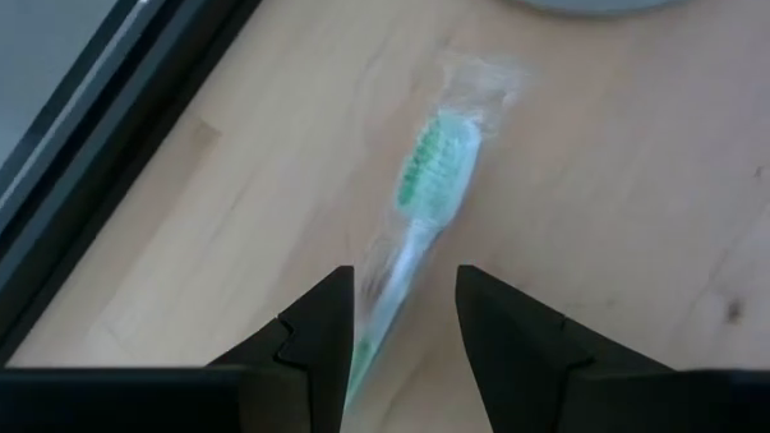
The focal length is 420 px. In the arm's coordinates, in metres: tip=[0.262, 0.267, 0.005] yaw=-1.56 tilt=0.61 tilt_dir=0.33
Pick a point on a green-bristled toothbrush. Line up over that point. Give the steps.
Green-bristled toothbrush: pixel (428, 190)
Spot straight below the gripper: (407, 280)
Gap right in the image ≈ 0.007 m
Gap up in the image ≈ 0.025 m
Image right, in the arm's axes = (cos(yaw), sin(yaw)) = (cos(-1.56), sin(-1.56)) = (0.011, -1.000)
Image up, in the arm's axes = (-sin(yaw), cos(yaw)) = (1.000, 0.011)
Move = gap right * image right + gap up * image up = 0.007 * (0.011, -1.000) + 0.025 * (1.000, 0.011) = (0.025, -0.007) m
Goal = tip + move = (0.262, 0.267) + (0.025, -0.007) = (0.287, 0.260) m
Distance to move = sqrt(0.025^2 + (-0.007)^2) = 0.026 m
Lined up already (within 0.02 m)? 0.026 >= 0.02, so no
